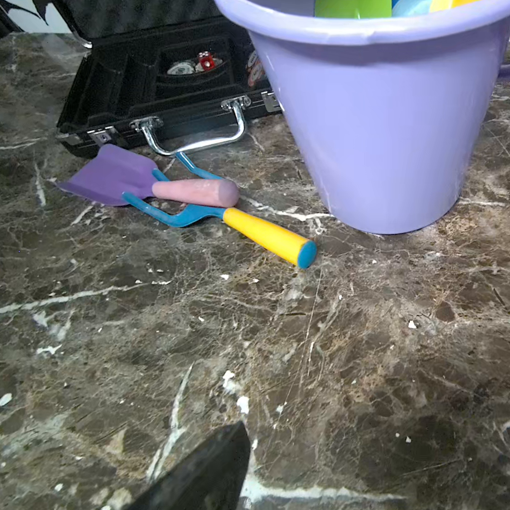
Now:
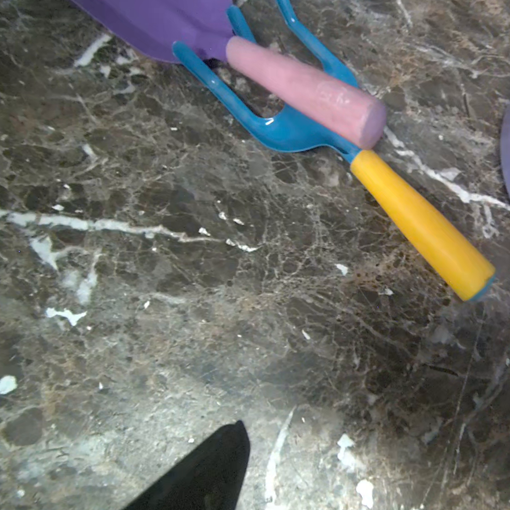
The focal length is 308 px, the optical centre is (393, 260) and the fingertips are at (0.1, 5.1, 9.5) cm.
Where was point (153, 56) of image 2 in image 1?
[112, 204]
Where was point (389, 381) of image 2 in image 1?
[258, 330]
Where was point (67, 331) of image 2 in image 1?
[48, 358]
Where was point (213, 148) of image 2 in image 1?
[146, 239]
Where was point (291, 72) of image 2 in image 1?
[182, 184]
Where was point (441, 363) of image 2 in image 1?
[294, 310]
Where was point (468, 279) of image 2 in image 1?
[290, 249]
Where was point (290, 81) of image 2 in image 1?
[182, 188]
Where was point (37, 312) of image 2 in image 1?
[31, 353]
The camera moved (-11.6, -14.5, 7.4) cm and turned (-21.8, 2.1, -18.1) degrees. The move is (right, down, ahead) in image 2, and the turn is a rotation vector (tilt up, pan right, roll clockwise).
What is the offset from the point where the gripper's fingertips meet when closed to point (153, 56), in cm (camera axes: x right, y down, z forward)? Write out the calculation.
Same point in image 1: (112, 204)
Lens distortion: small
Without the rotation = (112, 204) rotated by (21.8, -2.1, 18.1) degrees = (81, -57)
Disparity in y = -57 - 56 = -113 px
Pixels from centre = -57 - 260 = -317 px
Depth = (focal length × move down - pixels from centre × move ahead) / disparity = (308 × (-14.5) - (-317) × 7.4) / (-113) = (-4466 - (-2345.8)) / (-113) = -2120.2 / (-113) = 18.8 cm
Right of the camera ≈ -14.7 cm
Down from the camera ≈ -11.7 cm
From the fingertips = (right, down, depth) - fingertips = (-14.7, -11.7, 18.8) - (0.1, 5.1, 9.5) = (-14.8, -16.8, 9.3) cm
Would closing now pinch that exact spot? no
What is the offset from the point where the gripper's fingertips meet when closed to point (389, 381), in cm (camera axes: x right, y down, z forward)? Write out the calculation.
Same point in image 1: (258, 330)
Lens distortion: small
Without the rotation = (258, 330) rotated by (21.8, -2.1, 18.1) degrees = (246, 164)
Disparity in y = 164 - 381 = -217 px
Pixels from centre = 164 - 260 = -96 px
Depth = (focal length × move down - pixels from centre × move ahead) / disparity = (308 × (-14.5) - (-96) × 7.4) / (-217) = (-4466 - (-710.4)) / (-217) = -3755.6 / (-217) = 17.3 cm
Right of the camera ≈ -0.2 cm
Down from the camera ≈ 6.3 cm
From the fingertips = (right, down, depth) - fingertips = (-0.2, 6.3, 17.3) - (0.1, 5.1, 9.5) = (-0.3, 1.2, 7.8) cm
Would closing now pinch that exact spot? no
